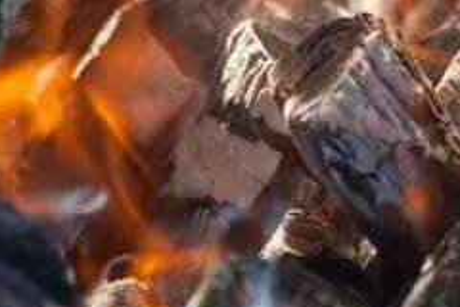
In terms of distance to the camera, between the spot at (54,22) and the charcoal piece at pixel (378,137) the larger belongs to the spot at (54,22).
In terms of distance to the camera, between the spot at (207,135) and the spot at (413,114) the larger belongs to the spot at (207,135).
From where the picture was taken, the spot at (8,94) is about 25.7 in away.
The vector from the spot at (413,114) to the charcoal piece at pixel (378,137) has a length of 0.6 in.
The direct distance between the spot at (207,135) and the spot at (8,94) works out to 3.2 in.
